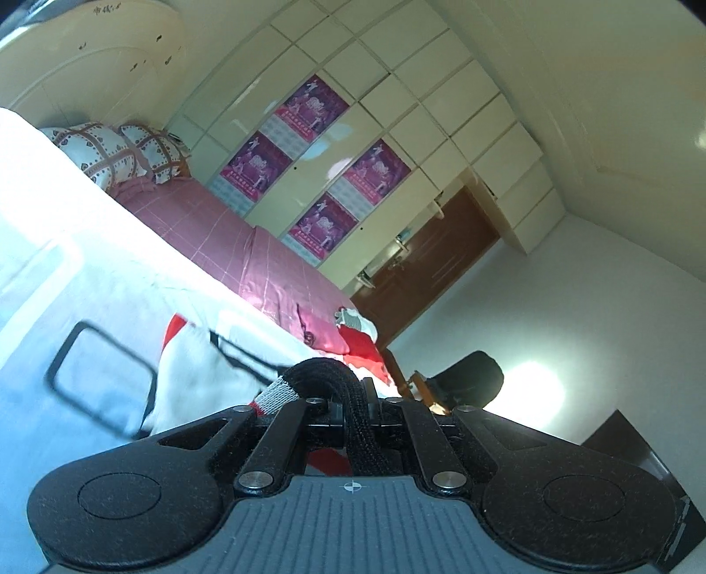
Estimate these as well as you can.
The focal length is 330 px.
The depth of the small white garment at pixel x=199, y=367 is 32 centimetres.
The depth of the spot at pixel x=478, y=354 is 307 centimetres.
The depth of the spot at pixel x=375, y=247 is 296 centimetres.
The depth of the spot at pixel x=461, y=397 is 288 centimetres.
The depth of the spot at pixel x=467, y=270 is 385 centimetres.
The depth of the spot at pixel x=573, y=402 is 224 centimetres.
